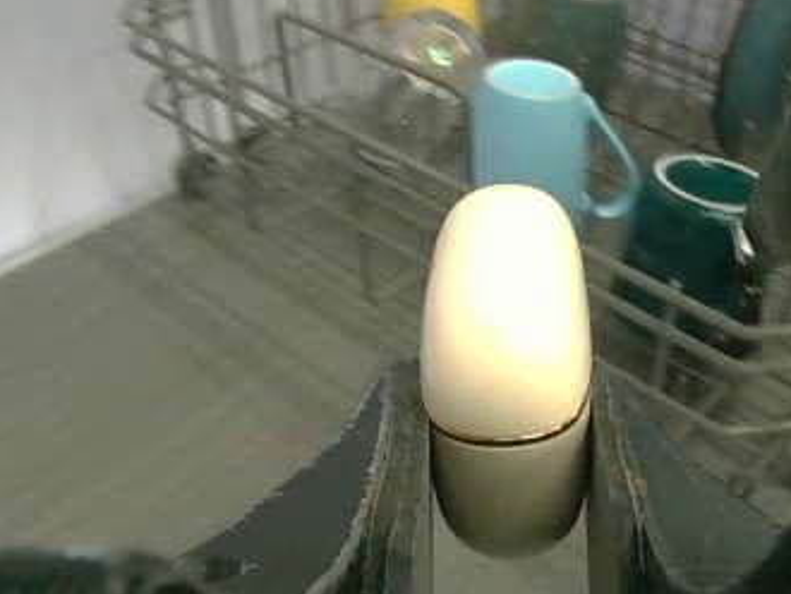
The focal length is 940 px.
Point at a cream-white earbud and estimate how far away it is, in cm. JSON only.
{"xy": [509, 317], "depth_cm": 11.6}
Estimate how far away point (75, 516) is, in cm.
46.9
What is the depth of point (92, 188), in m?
0.694
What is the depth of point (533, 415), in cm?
11.4
